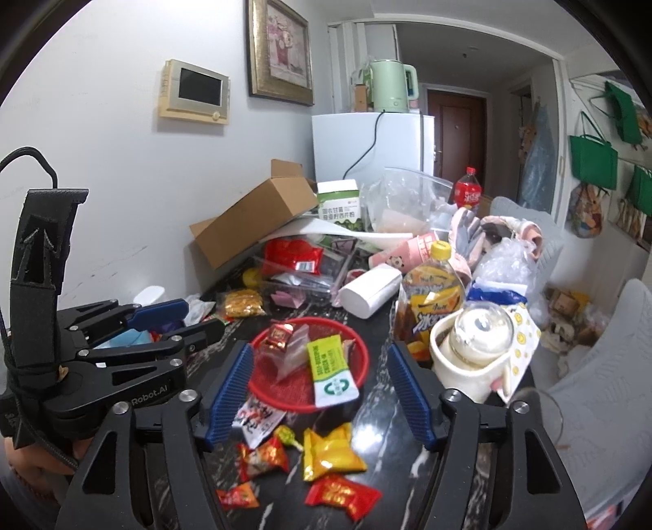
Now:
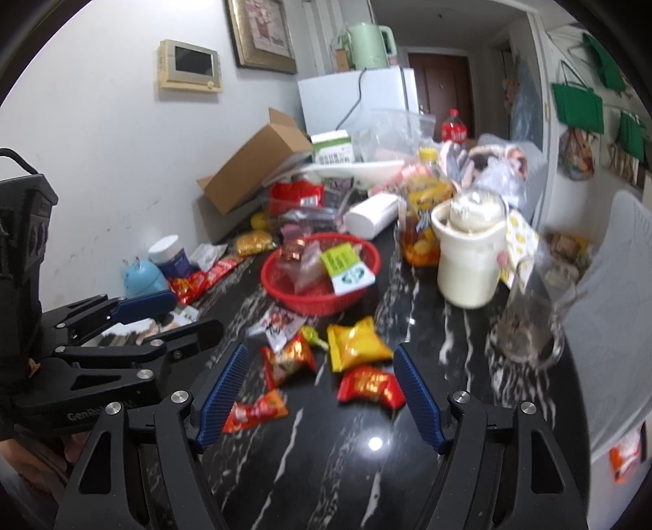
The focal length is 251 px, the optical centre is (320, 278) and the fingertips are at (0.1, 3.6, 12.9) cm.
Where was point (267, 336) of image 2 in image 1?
[243, 432]
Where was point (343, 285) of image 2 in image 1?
[325, 396]
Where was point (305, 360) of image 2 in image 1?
[279, 464]
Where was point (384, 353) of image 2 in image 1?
[357, 465]
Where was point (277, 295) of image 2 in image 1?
[256, 392]
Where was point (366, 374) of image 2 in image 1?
[335, 486]
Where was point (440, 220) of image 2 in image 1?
[439, 338]
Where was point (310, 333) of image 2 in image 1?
[287, 435]
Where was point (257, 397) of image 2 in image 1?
[230, 484]
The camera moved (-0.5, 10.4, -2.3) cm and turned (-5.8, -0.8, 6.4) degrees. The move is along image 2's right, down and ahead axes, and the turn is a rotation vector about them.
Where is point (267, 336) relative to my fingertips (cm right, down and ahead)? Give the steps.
In image 1: (243, 432)
Lens distortion: too large to triangulate
Estimated depth: about 31.1 cm
Right of the camera: about -6.8 cm
Down from the camera: about 7.5 cm
Offset = (right, down, depth) - fingertips = (-6.8, 7.5, 31.1) - (0.1, 3.6, 12.9) = (-6.9, 3.9, 18.2) cm
Between the fingers? no
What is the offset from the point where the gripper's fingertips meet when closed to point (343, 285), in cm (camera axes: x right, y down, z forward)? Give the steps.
In image 1: (325, 396)
Lens distortion: too large to triangulate
Estimated depth: about 31.9 cm
Right of the camera = (x - centre x) * depth / focal length = (343 - 320) * 31.9 / 251 = 2.9 cm
Down from the camera = (y - centre y) * depth / focal length = (285 - 278) * 31.9 / 251 = 0.9 cm
Offset = (right, down, depth) - fingertips = (2.9, 0.9, 31.9) - (0.1, 3.6, 12.9) = (2.8, -2.7, 19.0) cm
Between the fingers? no
